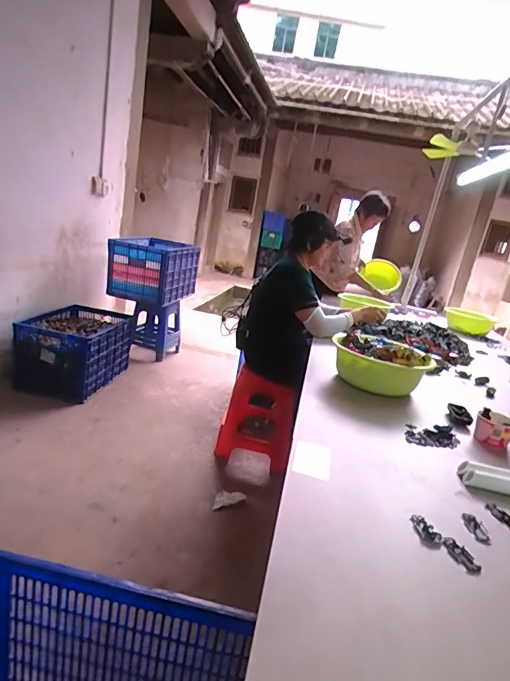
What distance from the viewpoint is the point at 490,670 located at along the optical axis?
479mm

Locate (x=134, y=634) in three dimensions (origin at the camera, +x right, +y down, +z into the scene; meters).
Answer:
(-0.251, 0.613, 0.875)

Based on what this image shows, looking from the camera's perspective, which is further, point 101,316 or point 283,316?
point 101,316

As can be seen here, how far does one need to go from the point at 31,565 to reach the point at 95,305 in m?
2.107

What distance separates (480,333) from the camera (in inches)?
98.98

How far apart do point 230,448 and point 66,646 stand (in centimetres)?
122.7

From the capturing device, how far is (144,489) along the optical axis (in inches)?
69.18

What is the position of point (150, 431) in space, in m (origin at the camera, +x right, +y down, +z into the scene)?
(-0.533, 0.461, 2.129)

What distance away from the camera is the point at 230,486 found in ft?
6.423

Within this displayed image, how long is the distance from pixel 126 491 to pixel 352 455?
117.5cm

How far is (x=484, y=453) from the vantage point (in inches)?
41.30

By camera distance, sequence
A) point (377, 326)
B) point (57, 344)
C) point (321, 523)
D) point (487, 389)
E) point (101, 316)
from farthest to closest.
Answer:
1. point (101, 316)
2. point (57, 344)
3. point (377, 326)
4. point (487, 389)
5. point (321, 523)

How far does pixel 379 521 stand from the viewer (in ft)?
2.287

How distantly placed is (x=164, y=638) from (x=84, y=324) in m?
2.178

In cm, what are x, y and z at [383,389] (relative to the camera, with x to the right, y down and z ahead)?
(38.2, 14.5, 124.8)

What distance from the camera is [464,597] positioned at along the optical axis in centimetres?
57.7

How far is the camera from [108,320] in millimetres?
2785

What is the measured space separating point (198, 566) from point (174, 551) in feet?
0.339

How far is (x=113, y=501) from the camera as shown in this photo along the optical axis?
164.8cm

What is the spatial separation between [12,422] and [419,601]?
2.037 meters

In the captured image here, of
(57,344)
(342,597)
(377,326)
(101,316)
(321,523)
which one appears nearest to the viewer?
(342,597)

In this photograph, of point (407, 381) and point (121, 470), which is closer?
point (407, 381)
